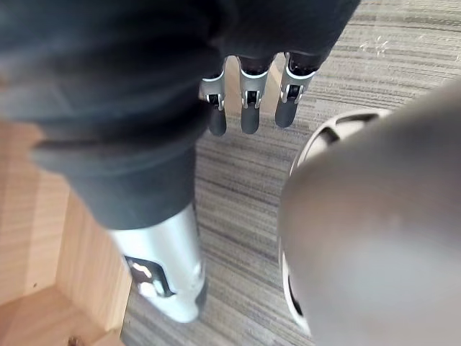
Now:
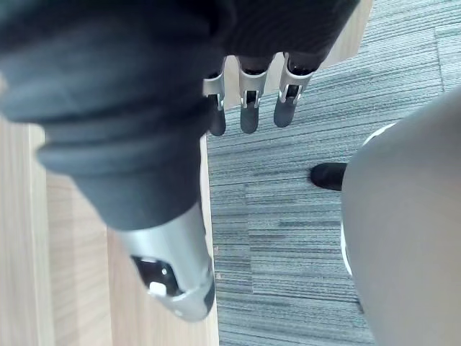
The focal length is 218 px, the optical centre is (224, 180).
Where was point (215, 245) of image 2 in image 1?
hidden
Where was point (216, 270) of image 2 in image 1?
hidden
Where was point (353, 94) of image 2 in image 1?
[283, 142]
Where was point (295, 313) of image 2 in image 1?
hidden
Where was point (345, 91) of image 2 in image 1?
[279, 136]
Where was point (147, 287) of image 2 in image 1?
on the gripper
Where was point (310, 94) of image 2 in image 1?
hidden
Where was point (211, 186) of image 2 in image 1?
hidden
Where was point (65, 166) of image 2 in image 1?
on the gripper
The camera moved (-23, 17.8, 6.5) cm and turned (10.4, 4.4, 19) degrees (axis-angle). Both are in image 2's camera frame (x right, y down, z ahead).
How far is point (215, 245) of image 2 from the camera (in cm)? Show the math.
In image 1: hidden, so can't triangulate
Depth by eye ≈ 66.6 cm
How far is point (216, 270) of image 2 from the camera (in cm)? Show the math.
In image 1: hidden, so can't triangulate
Depth by eye ≈ 66.3 cm
